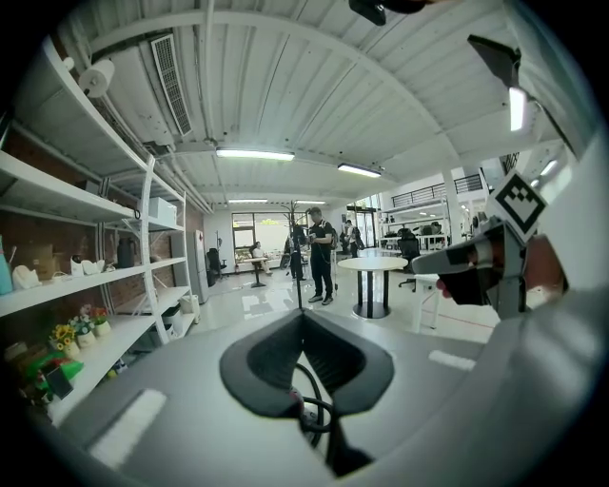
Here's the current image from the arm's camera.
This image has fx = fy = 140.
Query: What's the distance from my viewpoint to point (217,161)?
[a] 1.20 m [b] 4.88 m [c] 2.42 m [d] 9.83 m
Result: c
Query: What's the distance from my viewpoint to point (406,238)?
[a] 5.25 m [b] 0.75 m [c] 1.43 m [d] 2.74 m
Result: d
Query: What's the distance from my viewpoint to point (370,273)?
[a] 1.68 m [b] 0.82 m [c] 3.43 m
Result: a
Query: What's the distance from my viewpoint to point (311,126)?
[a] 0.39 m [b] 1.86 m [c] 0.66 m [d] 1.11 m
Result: b
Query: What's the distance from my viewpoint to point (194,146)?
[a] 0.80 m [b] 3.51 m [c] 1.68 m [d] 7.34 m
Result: c
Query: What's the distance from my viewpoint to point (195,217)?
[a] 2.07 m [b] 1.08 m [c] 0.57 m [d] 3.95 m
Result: d
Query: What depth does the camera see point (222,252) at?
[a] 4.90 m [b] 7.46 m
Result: a
